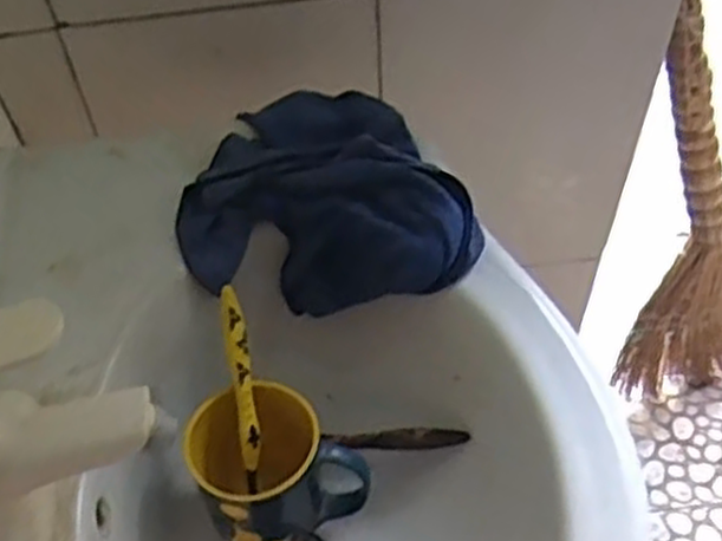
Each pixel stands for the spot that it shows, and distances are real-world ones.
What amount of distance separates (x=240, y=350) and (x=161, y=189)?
0.479 ft

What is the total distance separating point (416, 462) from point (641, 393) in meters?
0.81

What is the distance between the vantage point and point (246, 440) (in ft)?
2.02

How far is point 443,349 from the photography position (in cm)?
62.8

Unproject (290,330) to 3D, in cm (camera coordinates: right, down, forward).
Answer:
(-5.3, 4.5, 68.0)

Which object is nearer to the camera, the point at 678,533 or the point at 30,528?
the point at 30,528

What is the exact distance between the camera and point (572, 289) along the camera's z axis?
109.9 centimetres

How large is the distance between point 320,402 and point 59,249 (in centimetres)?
22.1

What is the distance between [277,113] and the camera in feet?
2.29

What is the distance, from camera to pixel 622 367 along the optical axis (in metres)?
1.33

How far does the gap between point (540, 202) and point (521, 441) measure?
1.501 ft

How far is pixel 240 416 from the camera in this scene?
61.3 centimetres

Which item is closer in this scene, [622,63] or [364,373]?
[364,373]

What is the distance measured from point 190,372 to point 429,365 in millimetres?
167

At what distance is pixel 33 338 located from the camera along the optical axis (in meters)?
0.40

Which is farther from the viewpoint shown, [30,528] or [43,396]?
[43,396]

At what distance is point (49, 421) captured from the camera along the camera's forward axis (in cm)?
43.8

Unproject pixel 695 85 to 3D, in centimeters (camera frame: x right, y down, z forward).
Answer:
(33.4, -18.5, 92.4)

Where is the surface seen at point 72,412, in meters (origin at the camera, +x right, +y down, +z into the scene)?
(-0.141, 0.070, 0.440)

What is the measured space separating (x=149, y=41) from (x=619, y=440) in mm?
468

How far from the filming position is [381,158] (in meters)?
0.62

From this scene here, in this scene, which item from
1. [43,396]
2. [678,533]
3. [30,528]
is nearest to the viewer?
[30,528]

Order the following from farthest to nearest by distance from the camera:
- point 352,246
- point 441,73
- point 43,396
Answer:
point 441,73, point 352,246, point 43,396
